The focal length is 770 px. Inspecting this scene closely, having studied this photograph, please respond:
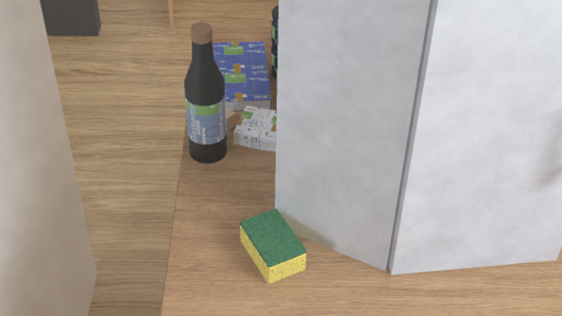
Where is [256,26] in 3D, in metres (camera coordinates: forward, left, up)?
(1.498, 0.048, 0.258)

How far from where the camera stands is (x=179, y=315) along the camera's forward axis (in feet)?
3.242

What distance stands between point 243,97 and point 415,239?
43.1 cm

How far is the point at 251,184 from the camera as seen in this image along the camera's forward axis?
1.169 m

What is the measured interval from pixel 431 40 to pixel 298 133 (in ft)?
0.792

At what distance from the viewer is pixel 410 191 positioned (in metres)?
0.937

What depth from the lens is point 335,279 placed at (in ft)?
3.399

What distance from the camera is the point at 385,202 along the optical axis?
3.179 ft

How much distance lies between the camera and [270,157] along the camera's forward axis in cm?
121.6

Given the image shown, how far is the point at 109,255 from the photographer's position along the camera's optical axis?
6.880 ft

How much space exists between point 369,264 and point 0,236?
0.640 metres

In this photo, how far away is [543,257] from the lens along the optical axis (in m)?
1.059

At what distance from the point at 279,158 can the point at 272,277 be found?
157 millimetres

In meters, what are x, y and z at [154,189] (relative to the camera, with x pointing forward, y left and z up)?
(2.290, 0.378, -0.093)

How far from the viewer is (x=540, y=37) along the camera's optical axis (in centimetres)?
80.4

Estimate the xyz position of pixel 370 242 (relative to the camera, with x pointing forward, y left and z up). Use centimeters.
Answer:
(102.9, -11.9, -11.3)
